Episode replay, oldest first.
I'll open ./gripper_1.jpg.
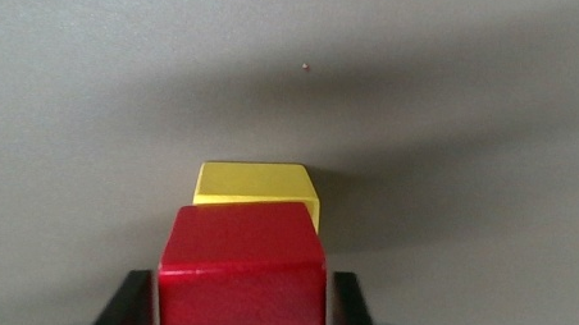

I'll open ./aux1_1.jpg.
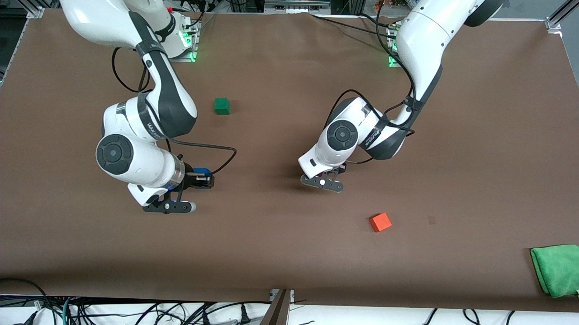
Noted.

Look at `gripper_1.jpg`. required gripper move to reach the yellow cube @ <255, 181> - Right: 3 mm, up: 27 mm and forward: 51 mm.
